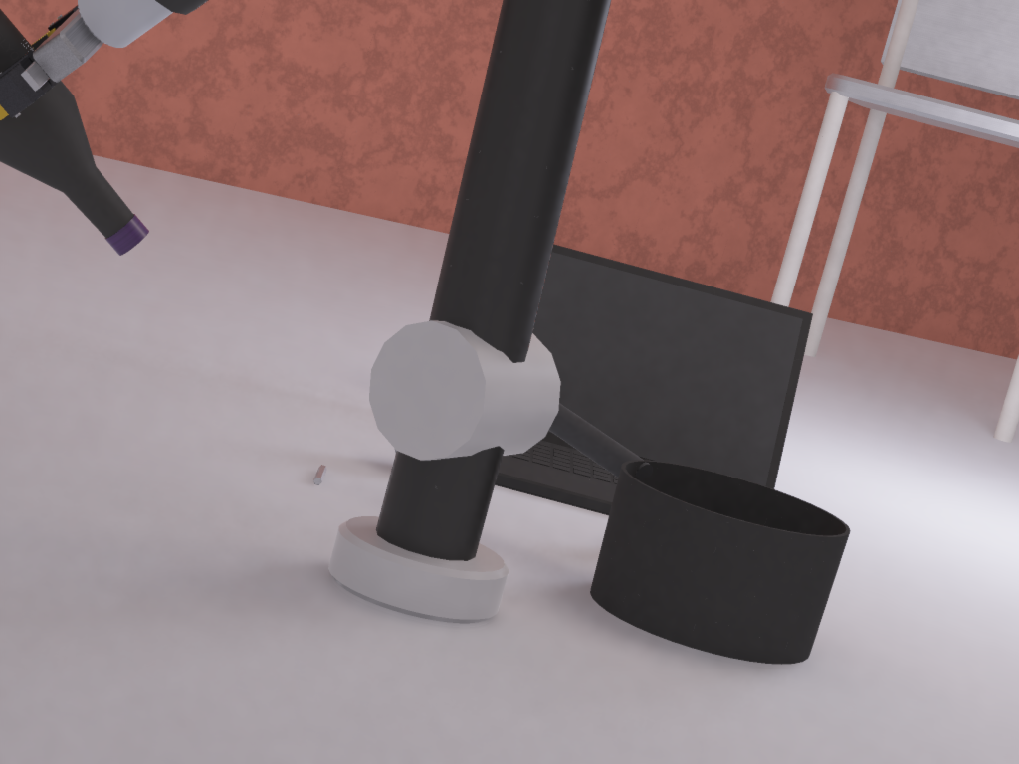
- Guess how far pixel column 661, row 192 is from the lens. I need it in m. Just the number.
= 4.22
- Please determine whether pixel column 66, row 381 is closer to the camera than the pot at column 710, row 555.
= No.
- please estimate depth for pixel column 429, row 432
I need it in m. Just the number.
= 1.32
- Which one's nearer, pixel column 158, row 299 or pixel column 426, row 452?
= pixel column 426, row 452
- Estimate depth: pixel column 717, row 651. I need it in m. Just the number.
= 1.43
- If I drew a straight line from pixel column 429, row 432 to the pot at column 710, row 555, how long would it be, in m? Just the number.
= 0.23
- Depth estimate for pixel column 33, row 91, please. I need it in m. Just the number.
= 1.49
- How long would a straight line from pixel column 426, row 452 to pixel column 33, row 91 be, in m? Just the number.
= 0.42
